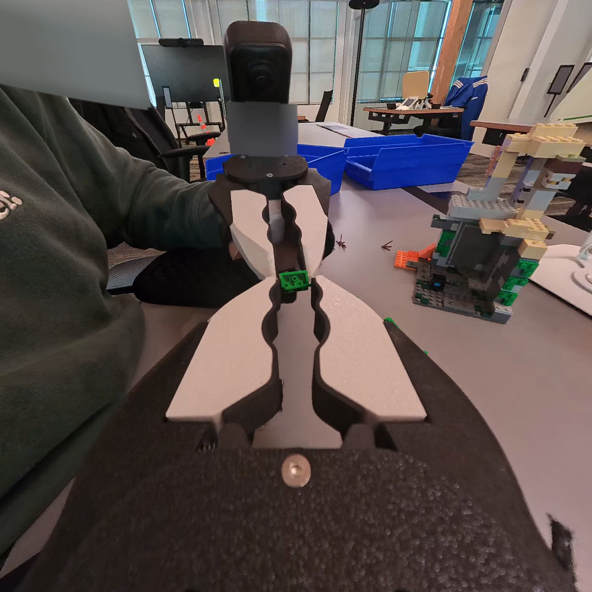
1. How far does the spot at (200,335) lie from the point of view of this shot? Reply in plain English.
The depth of the spot at (200,335) is 3.5 inches.
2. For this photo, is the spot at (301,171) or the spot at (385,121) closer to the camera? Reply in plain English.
Comparing the spot at (301,171) and the spot at (385,121), the smaller distance from the camera belongs to the spot at (301,171).
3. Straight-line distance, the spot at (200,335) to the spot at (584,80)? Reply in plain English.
The straight-line distance between the spot at (200,335) and the spot at (584,80) is 21.9 inches.
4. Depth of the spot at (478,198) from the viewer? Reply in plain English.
The depth at the spot at (478,198) is 12.4 inches.
